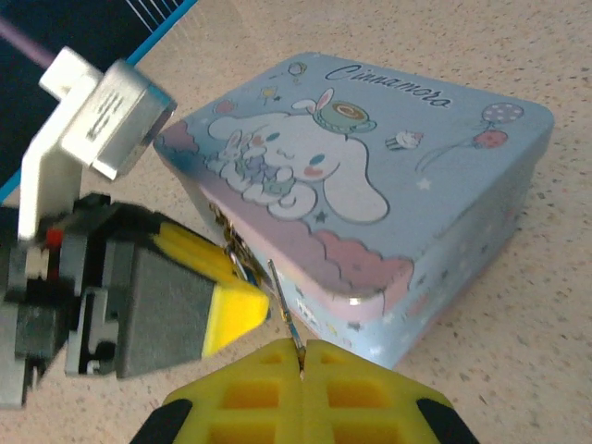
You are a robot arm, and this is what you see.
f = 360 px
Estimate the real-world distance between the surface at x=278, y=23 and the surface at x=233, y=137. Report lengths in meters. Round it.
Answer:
It's about 0.34m.
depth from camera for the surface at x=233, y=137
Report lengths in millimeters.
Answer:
Close to 197mm.
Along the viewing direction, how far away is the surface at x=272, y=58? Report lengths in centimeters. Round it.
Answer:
42cm, roughly.
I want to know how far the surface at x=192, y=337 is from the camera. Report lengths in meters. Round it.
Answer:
The surface at x=192, y=337 sits about 0.15m away.
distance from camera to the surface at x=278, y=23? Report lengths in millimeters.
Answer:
Roughly 459mm from the viewpoint.
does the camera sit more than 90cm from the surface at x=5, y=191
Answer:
no
